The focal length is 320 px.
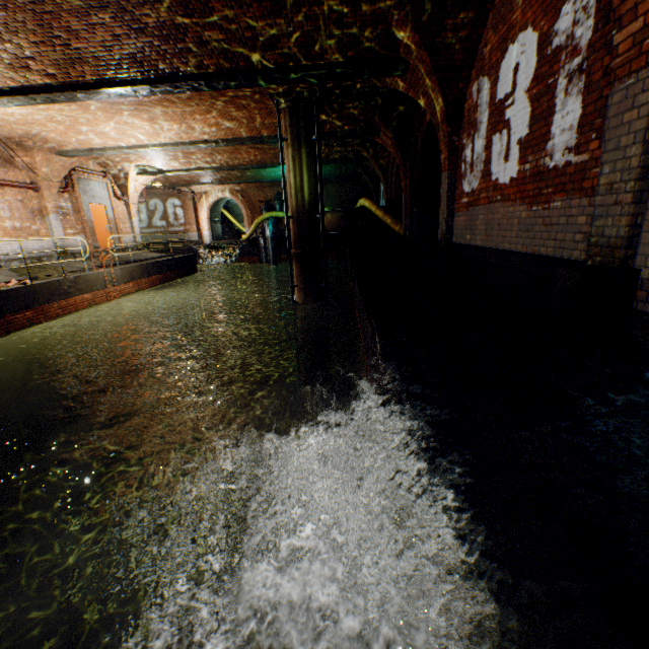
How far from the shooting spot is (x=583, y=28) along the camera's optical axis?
3.41 meters

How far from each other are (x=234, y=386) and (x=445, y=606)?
514 inches

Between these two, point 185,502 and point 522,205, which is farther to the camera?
point 185,502

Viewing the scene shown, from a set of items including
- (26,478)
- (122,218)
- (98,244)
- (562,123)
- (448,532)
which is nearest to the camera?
(448,532)

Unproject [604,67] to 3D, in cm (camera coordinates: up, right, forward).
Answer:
(250, 273, 316)

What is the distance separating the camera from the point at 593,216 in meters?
3.12

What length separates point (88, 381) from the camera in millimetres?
11883

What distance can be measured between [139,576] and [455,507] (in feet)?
25.0

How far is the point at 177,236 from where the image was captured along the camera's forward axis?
27.5m

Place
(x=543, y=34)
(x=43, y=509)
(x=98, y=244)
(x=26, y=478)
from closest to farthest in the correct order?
(x=543, y=34) < (x=43, y=509) < (x=26, y=478) < (x=98, y=244)

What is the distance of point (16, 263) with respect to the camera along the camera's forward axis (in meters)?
11.6

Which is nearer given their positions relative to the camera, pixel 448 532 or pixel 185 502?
pixel 448 532

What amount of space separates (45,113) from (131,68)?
501 cm

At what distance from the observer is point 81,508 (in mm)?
8078

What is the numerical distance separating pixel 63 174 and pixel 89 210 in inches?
83.4

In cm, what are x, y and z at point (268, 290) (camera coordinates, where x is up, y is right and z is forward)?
(263, -436, 2516)

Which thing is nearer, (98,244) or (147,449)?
(147,449)

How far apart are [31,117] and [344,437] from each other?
1318 centimetres

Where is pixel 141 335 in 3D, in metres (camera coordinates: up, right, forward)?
(-0.49, -8.50, 15.07)

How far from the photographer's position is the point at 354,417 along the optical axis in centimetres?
964

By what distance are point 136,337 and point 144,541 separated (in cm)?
963

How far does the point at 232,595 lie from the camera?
5961mm

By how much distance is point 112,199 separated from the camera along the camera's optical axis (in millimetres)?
16422
